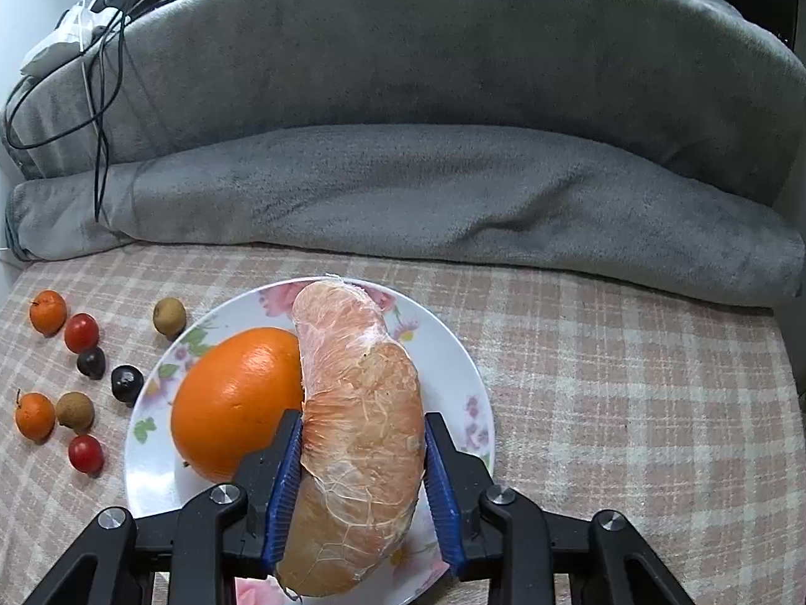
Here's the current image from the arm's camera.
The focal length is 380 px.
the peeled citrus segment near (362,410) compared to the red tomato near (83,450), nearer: The peeled citrus segment
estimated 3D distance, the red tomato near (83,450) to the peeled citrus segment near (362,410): 197 millimetres
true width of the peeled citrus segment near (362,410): 35 millimetres
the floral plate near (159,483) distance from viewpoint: 162 millimetres
